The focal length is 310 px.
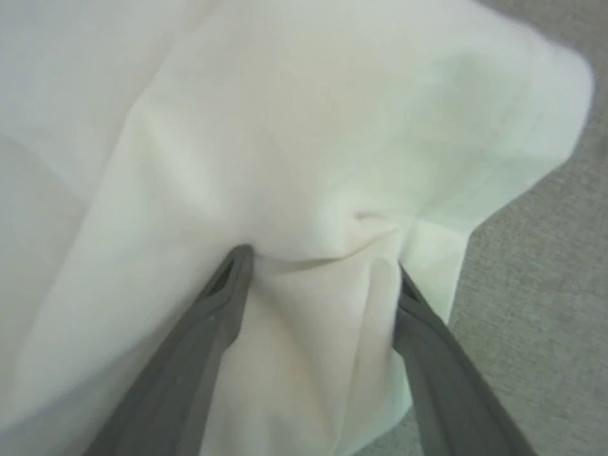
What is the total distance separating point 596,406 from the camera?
9.7cm

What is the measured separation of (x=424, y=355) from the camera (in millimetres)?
71

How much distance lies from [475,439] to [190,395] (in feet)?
0.178

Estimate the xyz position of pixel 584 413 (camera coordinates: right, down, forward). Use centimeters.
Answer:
(9.0, 6.0, 9.7)

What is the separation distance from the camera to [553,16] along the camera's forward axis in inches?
3.72

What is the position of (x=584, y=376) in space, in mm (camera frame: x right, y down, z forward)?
(89, 47, 96)

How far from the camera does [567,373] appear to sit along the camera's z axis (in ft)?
0.315

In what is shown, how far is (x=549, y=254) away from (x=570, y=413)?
0.172 ft

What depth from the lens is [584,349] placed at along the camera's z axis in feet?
0.315

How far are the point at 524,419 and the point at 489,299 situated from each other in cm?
4.0

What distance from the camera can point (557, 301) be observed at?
0.095m

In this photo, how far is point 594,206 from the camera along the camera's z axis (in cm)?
9.5

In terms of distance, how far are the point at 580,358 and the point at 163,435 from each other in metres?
0.119

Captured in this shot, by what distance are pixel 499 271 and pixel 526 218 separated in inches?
0.71

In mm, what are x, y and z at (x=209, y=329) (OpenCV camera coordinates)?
(-23, 24, 74)

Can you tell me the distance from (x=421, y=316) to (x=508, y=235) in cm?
4.1

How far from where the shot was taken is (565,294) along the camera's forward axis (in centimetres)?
9.5

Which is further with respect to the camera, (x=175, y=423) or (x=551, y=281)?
(x=551, y=281)

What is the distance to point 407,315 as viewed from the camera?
8.0cm
